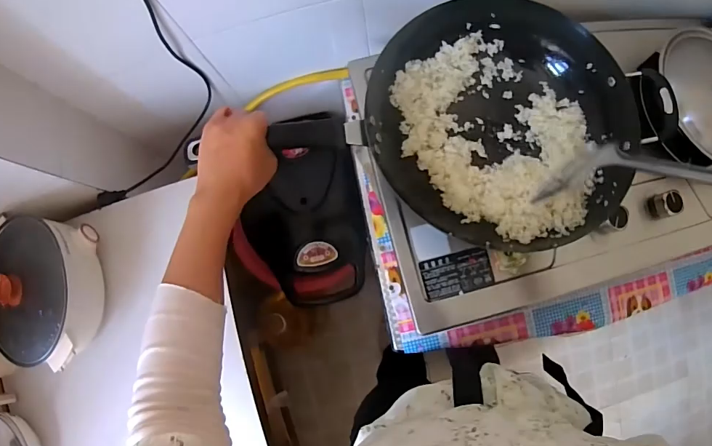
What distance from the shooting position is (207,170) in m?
0.424

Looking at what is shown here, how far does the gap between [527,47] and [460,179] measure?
0.211 metres

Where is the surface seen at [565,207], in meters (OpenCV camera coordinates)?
(0.246, -0.021, 0.490)

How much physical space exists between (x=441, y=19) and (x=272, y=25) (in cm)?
40.0

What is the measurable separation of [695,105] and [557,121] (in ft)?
0.913

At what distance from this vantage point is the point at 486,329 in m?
0.702

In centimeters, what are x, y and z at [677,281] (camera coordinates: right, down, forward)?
(59.3, 9.9, 67.4)

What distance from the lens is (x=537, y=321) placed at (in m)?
0.695

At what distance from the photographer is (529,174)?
1.697 feet

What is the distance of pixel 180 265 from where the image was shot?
38.1cm

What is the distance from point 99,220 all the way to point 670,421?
68.70 inches

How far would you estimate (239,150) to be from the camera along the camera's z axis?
16.52 inches

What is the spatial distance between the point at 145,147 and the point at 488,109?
587 millimetres

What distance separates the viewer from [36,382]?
668 millimetres

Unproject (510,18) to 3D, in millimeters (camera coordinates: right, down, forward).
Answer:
(190, -270, 514)

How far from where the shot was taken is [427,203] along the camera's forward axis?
1.731 ft

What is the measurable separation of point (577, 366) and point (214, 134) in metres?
1.296

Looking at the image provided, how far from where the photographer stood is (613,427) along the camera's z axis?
1.206 metres
